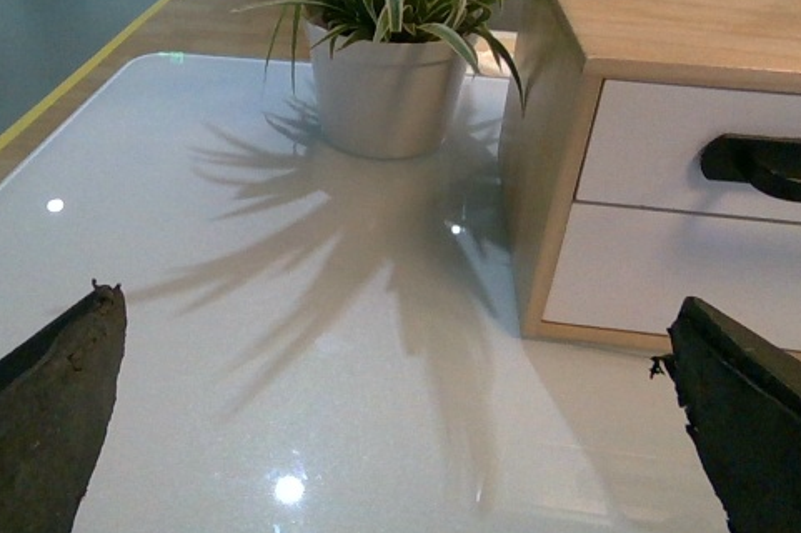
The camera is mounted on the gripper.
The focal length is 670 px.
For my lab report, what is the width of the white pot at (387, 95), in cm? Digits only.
14.6
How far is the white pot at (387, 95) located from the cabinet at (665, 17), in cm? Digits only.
26.2
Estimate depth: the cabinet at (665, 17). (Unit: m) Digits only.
0.419
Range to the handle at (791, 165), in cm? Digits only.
34.6
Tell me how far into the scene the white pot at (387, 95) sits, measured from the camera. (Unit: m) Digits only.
0.626
